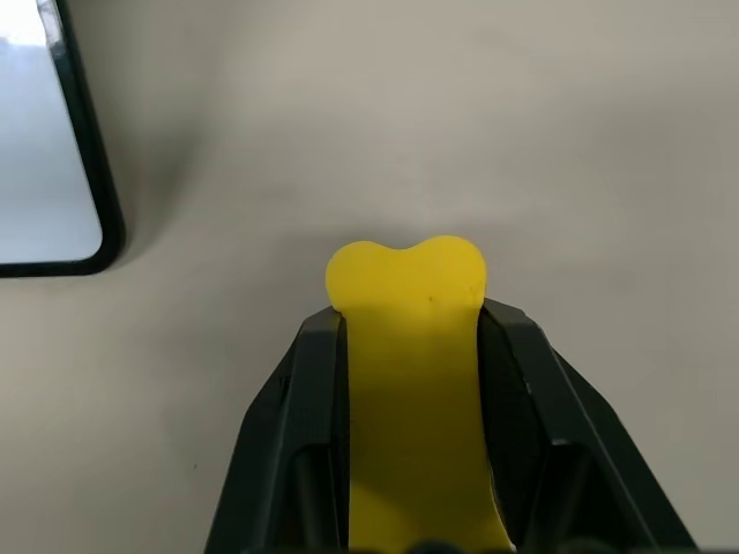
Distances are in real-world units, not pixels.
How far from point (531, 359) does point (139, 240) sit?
0.113m

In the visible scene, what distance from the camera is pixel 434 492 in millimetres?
83

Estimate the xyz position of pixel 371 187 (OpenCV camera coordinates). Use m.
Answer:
(0.002, -0.026, 0.133)

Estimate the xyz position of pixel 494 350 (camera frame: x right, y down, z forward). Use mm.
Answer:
(23, 13, 79)

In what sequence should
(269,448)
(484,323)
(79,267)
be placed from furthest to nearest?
1. (79,267)
2. (484,323)
3. (269,448)

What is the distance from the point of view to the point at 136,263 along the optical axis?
13.4 cm

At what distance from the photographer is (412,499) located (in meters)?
0.083

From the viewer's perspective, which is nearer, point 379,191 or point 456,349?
point 456,349

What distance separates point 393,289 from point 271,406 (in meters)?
0.034

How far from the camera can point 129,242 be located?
5.21 inches

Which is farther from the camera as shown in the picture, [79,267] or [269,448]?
[79,267]

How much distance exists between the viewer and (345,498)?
69mm

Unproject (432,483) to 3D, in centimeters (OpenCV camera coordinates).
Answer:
(1.3, 3.8, 8.3)

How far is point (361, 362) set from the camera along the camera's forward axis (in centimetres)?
8.6

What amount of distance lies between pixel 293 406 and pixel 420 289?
0.118 feet

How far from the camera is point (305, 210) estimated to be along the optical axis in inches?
5.24

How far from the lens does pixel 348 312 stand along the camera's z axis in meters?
0.088

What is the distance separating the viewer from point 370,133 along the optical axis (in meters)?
0.131

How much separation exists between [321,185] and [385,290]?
0.180 ft

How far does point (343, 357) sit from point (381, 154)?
7.3 centimetres

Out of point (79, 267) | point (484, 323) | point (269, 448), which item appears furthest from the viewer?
point (79, 267)

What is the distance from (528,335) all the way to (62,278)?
0.132 metres

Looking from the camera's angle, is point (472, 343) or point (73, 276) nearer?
point (472, 343)
